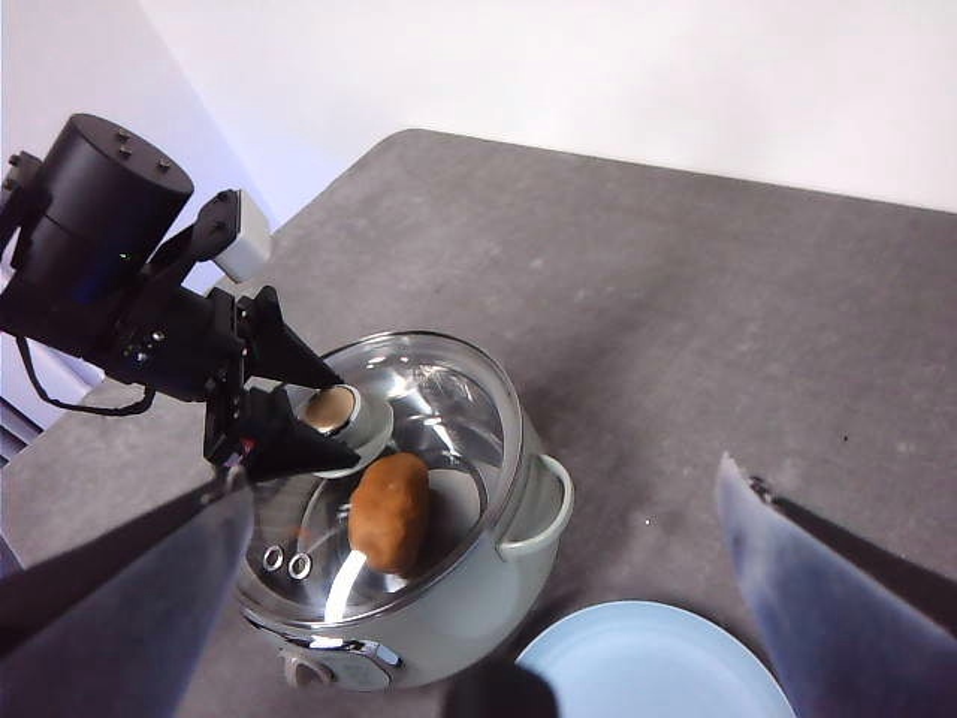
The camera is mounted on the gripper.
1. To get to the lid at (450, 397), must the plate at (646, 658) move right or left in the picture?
left
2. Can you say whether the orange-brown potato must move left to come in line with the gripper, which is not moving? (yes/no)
No
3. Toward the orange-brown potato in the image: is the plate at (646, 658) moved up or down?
up
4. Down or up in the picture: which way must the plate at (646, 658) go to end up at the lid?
up
